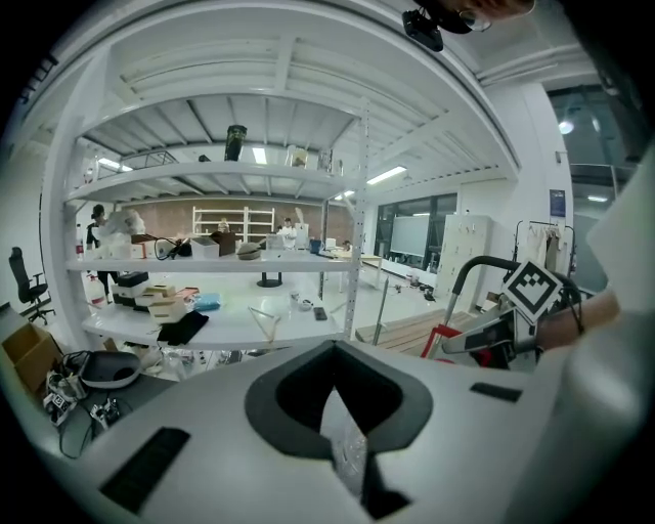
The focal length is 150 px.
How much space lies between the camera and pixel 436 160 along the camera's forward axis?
230.1cm

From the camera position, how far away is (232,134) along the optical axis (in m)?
0.483

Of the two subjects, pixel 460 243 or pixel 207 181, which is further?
pixel 460 243

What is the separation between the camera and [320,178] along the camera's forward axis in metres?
0.644

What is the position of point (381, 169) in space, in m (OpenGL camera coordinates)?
(1.112, 2.102, -3.030)

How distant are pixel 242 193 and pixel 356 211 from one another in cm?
90.0

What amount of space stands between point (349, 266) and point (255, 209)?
17.956 ft

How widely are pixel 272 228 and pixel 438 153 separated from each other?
528.6cm

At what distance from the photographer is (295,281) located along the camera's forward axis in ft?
11.736

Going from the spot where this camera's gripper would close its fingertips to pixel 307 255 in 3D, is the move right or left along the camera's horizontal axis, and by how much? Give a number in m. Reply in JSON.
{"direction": "left", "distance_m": 0.145}

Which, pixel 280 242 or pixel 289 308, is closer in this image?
pixel 280 242

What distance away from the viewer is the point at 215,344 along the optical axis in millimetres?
621

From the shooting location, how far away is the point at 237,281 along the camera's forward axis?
3.107 m

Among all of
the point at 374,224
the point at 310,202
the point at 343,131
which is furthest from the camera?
the point at 374,224

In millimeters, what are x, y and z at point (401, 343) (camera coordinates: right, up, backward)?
(756, -855, -1465)

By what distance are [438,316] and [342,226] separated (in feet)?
15.173

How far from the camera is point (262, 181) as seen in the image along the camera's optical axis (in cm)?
79.3

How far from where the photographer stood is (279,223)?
5399 millimetres

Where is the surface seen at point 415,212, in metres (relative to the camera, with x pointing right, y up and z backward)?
(2.549, 1.567, -4.233)

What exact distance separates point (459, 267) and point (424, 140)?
7.456ft

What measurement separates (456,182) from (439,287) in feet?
7.774

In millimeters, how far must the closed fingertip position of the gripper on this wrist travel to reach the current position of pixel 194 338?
945

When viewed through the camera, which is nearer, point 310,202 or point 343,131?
point 343,131

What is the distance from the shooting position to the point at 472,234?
217.4 cm

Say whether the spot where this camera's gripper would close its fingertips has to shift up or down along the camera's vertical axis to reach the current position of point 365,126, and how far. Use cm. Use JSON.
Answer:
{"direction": "up", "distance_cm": 78.7}

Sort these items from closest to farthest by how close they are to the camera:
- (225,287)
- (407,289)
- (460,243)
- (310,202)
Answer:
(310,202) < (460,243) < (225,287) < (407,289)

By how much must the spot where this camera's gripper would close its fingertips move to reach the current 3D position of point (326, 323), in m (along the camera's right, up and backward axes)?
(-0.034, -0.332, -0.838)
